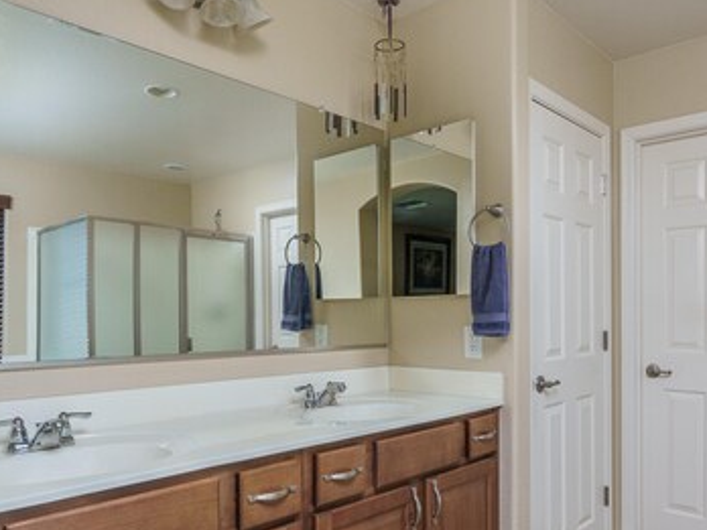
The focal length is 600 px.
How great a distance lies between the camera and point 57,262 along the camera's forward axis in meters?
1.65

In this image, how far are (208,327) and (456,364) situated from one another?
3.09ft

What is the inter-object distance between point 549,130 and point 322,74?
937 millimetres

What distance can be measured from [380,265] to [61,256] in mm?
1236

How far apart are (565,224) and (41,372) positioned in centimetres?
201

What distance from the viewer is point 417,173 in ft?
8.01

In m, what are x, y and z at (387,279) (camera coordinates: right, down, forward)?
(0.15, 0.07, 2.52)

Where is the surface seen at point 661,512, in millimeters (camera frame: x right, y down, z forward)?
(1485, 1195, 2722)

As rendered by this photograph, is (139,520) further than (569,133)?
No

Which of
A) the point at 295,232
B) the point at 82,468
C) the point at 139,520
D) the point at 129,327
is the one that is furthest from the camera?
the point at 295,232

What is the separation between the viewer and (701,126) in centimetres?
268

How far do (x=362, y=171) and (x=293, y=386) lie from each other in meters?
0.92

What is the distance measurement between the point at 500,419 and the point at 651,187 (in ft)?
4.88

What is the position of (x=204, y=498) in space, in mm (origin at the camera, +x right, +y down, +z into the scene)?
(-319, 504, 1265)

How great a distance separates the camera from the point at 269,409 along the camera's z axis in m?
2.01

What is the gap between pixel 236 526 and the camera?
4.35ft

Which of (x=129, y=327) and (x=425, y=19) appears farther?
(x=425, y=19)

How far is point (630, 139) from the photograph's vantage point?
289 centimetres

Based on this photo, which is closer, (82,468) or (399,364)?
(82,468)

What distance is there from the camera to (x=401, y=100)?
2.53m

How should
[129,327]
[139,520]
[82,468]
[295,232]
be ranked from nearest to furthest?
[139,520] → [82,468] → [129,327] → [295,232]

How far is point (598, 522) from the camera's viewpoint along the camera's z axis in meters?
2.66

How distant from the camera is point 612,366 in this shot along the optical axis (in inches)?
112
